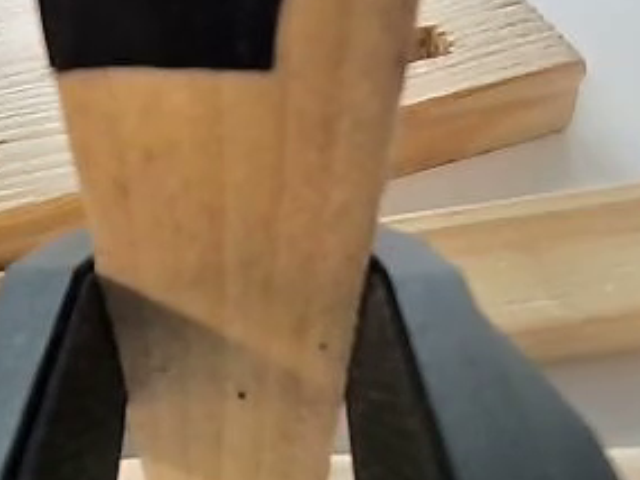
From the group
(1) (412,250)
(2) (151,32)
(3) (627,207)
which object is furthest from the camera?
(3) (627,207)

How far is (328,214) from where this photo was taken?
6.5 centimetres

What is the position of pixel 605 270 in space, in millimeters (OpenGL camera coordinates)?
(59, -6, -149)

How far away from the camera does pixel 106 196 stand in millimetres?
63

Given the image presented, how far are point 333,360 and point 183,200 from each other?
1.08 inches

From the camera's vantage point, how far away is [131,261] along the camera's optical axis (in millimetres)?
68

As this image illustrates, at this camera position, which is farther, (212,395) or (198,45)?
(212,395)

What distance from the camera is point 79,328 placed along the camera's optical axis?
0.227ft

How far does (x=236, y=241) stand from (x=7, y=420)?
0.085 feet

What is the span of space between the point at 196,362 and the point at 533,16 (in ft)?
0.473

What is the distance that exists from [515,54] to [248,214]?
0.424 feet

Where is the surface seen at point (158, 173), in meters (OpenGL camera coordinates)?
(-0.015, 0.006, -0.062)

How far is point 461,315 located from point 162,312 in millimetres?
31

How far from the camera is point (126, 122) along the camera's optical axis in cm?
5.8

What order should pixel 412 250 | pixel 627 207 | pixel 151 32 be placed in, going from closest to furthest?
pixel 151 32 → pixel 412 250 → pixel 627 207

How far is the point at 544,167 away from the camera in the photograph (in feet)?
0.584

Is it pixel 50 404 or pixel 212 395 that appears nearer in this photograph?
pixel 50 404

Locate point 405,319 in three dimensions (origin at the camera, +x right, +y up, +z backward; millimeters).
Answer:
(9, -8, -71)

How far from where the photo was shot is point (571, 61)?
0.170 metres

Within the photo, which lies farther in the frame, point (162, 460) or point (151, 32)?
point (162, 460)

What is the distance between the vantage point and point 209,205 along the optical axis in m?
0.064

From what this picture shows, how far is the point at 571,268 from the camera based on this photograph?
0.489ft
